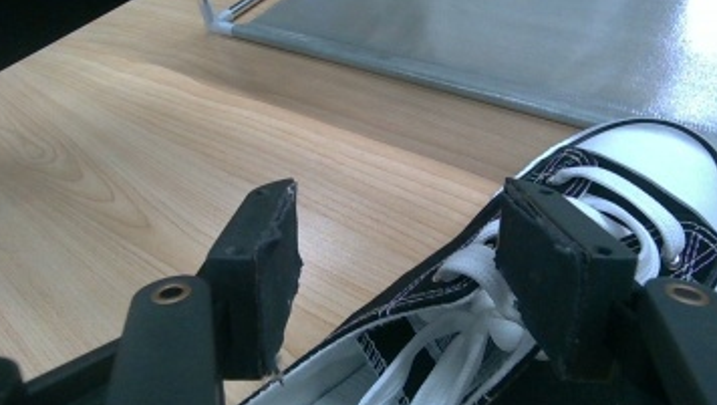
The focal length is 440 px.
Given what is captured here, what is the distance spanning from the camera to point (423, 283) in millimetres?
127

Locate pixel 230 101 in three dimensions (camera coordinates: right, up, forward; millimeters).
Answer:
(-95, 75, 324)

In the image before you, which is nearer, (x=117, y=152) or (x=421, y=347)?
(x=421, y=347)

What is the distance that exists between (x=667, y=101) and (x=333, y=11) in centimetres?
26.8

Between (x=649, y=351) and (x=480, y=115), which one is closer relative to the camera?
(x=649, y=351)

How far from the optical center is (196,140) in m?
0.302

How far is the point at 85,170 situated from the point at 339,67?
0.634 feet

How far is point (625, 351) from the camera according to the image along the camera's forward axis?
0.068 metres

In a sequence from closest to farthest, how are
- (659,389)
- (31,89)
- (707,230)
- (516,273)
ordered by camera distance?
(659,389), (516,273), (707,230), (31,89)

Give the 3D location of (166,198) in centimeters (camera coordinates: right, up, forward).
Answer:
(-11.8, 0.3, 27.0)

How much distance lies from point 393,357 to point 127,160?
0.805 feet

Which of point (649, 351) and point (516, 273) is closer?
point (649, 351)

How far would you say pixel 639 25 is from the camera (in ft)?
1.001

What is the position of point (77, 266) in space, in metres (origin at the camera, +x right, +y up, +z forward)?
(-0.157, -0.036, 0.246)

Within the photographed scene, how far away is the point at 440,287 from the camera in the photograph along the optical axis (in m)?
0.119

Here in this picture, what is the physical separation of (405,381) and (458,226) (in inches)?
4.22

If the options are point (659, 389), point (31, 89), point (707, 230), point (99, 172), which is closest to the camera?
point (659, 389)

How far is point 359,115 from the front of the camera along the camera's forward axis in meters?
0.292

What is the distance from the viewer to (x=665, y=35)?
11.54 inches

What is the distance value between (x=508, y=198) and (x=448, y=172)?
15.6cm

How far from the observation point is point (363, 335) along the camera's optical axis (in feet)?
0.470

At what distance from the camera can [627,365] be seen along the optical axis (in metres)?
0.068

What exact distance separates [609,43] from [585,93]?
61 millimetres
